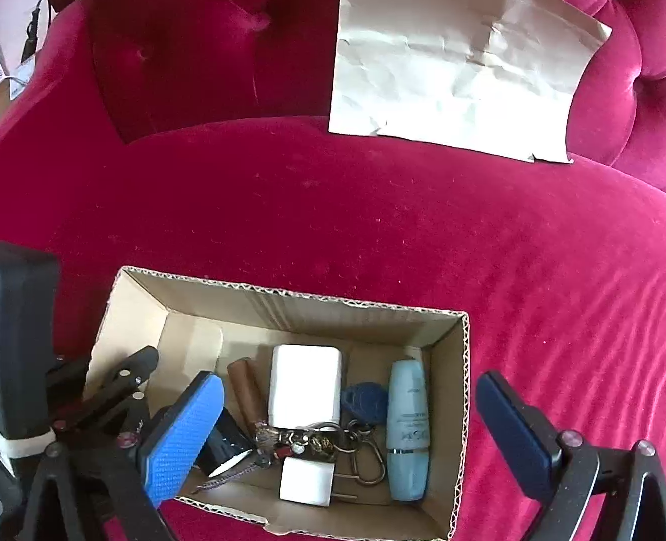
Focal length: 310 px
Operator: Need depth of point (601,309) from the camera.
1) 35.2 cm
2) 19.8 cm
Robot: 2) 19.8 cm
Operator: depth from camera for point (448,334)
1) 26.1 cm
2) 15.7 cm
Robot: 2) 15.7 cm
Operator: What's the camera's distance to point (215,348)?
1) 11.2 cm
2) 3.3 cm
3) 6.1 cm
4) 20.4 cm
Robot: 4) 20.4 cm
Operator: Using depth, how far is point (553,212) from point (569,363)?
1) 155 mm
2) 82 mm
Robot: 1) 155 mm
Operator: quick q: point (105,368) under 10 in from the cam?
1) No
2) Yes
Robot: 2) Yes
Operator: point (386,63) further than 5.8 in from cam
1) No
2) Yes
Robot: 2) Yes
